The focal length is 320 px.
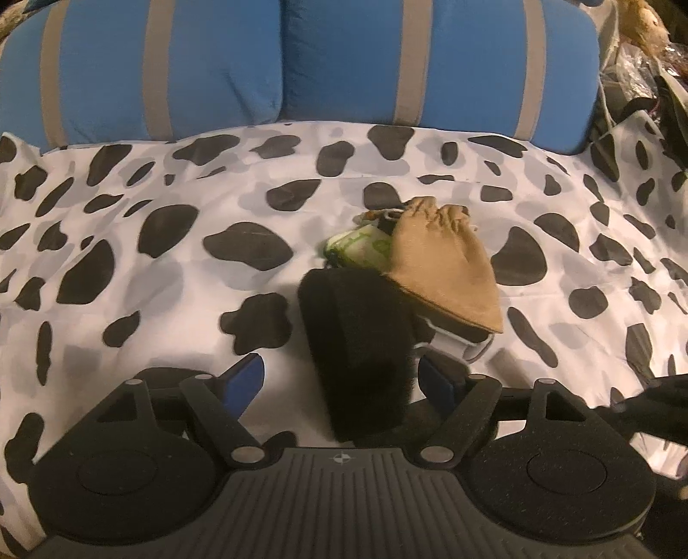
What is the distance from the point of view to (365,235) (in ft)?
0.954

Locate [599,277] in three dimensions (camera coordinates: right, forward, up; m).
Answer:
(0.292, 0.273, 0.010)

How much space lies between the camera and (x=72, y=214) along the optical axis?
0.321 metres

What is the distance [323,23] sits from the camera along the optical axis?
345 mm

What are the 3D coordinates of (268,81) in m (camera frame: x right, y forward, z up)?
(-0.108, 0.398, 0.308)

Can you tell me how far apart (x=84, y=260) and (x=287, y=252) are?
227mm

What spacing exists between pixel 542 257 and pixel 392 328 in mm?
229

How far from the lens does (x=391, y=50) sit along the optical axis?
36.9 cm

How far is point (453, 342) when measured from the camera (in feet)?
0.710

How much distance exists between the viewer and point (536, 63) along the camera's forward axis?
1.188 feet

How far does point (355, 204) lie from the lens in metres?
0.342

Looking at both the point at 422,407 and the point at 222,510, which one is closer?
the point at 222,510

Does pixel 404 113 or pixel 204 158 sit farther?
pixel 404 113

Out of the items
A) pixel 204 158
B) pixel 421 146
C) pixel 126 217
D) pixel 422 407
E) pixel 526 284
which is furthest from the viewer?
pixel 421 146

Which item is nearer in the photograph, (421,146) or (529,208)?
(529,208)

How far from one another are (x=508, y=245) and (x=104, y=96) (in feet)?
1.981

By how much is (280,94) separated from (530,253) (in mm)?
414

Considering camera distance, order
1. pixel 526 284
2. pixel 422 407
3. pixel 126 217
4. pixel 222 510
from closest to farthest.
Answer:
pixel 222 510, pixel 422 407, pixel 526 284, pixel 126 217

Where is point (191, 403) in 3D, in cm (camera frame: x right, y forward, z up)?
(-4.1, 7.7, -3.2)

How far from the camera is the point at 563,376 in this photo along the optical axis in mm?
216

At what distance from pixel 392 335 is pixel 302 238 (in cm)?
15.9

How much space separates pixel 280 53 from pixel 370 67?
140 mm

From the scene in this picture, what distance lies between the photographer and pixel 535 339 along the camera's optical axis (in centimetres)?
24.4
